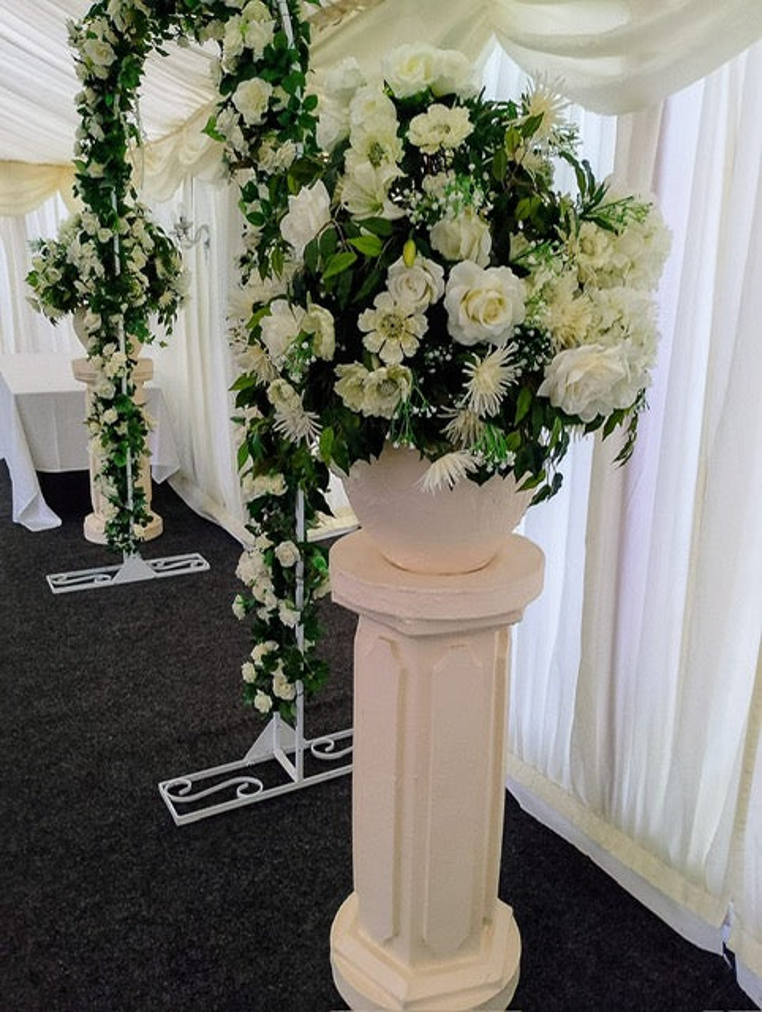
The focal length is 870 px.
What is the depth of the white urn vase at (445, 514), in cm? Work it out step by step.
Edges: (342, 478), (518, 526)
Actual size ~ 27.8 cm
Size in the image = sqrt((518 - 342)**2 + (526 - 478)**2) = 182 px
Distance from the camera = focal length * actual size / size in the image = 870 * 27.8 / 182 = 132.9 cm
